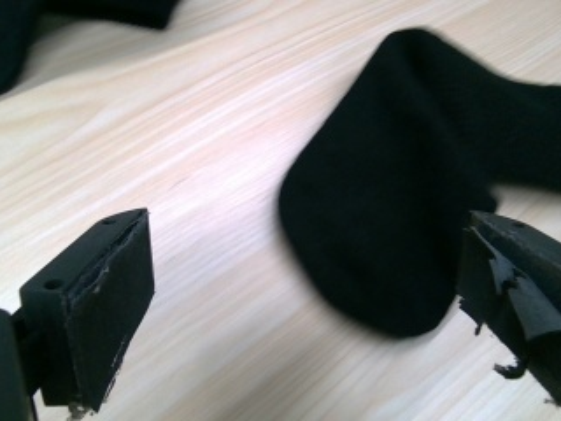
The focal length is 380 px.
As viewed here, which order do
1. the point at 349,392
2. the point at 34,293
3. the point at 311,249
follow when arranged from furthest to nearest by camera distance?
the point at 311,249, the point at 349,392, the point at 34,293

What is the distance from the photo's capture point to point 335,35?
22.5 cm

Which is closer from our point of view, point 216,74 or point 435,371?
point 435,371

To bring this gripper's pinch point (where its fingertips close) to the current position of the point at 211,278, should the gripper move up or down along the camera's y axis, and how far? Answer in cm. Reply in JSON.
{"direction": "down", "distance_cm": 1.8}

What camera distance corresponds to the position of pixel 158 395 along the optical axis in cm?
12.5

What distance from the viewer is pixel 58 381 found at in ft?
0.210

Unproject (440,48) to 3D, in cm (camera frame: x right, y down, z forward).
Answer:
(8.5, -8.6, 20.3)

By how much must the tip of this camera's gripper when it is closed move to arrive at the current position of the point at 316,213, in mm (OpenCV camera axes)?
(8, -6, 47)

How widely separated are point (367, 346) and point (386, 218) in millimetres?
53

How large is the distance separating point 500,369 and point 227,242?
0.367 ft

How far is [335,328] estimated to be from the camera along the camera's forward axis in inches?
5.59

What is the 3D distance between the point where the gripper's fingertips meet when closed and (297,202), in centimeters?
5.0

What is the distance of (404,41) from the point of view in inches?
8.23

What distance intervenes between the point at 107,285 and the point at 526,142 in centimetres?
19.6

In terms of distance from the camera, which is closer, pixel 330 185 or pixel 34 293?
pixel 34 293

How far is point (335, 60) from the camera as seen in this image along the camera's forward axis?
0.701 feet

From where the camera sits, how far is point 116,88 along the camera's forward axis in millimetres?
187

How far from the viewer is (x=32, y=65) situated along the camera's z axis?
0.188m

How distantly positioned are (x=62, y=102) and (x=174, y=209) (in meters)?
0.082

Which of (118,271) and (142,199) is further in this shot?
(142,199)

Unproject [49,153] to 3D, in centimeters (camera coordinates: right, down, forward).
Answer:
(-10.2, -2.5, 16.5)

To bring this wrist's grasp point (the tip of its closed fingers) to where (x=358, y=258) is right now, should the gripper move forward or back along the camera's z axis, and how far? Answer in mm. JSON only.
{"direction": "forward", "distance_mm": 39}

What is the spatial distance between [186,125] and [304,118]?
0.058 m

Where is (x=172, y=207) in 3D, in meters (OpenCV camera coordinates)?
(-0.045, -0.001, 0.159)

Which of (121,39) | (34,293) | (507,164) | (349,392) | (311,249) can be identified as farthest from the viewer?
(121,39)

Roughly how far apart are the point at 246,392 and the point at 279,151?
0.103 meters

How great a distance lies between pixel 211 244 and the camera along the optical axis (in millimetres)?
153
